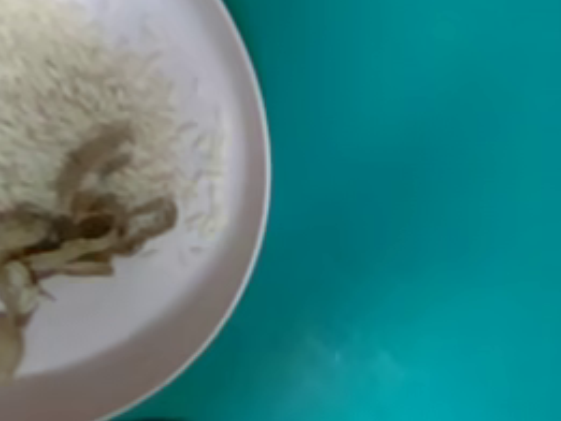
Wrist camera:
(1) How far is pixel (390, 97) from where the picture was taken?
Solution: 0.230m
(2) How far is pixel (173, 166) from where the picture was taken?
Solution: 0.232m
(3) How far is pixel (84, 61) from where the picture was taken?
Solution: 0.221m
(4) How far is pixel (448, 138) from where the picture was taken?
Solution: 0.234m
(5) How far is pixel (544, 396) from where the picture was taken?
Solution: 0.263m
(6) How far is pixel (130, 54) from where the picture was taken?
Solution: 0.223m
